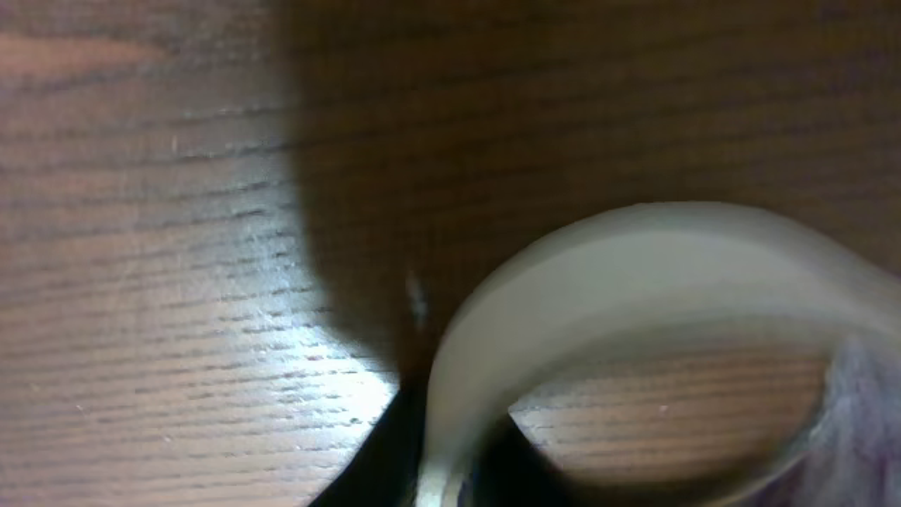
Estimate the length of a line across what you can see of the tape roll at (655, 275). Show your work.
True span ~ 7.9 cm
Opposite edges: (428, 395), (842, 249)
Span in the image = sqrt((842 - 428)**2 + (395 - 249)**2) = 439 px
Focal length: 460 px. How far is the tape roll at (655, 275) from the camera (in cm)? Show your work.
Distance from the camera = focal length * true span / span in the image = 460 * 7.9 / 439 = 8.3 cm
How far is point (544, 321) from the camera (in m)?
0.09
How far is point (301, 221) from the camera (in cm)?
7.7
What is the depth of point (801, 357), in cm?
9.2
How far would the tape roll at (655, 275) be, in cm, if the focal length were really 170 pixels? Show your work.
Distance from the camera = focal length * true span / span in the image = 170 * 7.9 / 439 = 3.1 cm
